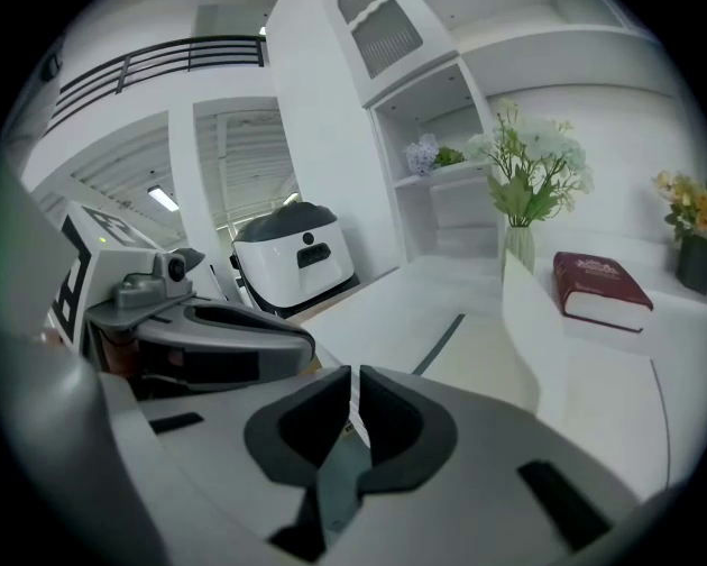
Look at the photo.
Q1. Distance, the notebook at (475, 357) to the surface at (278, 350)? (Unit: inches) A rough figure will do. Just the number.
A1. 9

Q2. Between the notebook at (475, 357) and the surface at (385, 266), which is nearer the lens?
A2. notebook at (475, 357)

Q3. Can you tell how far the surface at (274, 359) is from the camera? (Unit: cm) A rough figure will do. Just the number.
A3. 8

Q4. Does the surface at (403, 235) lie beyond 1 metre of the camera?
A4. nope

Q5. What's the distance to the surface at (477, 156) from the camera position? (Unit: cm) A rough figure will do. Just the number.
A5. 17

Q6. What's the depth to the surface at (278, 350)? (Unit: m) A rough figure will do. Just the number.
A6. 0.08

